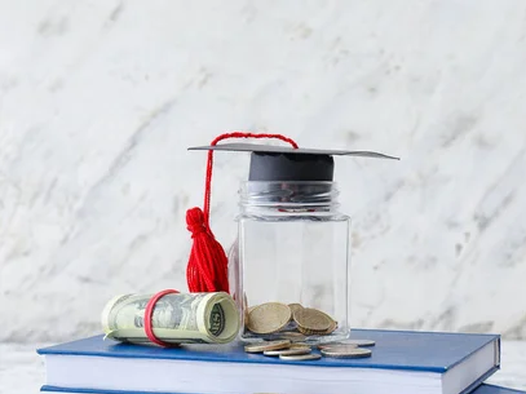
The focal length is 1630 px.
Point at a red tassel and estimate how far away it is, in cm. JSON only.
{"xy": [204, 239], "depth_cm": 84.6}
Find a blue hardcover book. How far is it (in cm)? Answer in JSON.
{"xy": [255, 372], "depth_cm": 75.4}
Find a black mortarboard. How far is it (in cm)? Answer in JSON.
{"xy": [290, 162], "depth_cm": 81.3}
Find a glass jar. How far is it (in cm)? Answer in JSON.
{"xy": [291, 255], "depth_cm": 84.5}
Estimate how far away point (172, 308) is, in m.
0.783
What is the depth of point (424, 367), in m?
0.720
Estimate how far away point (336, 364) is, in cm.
73.9
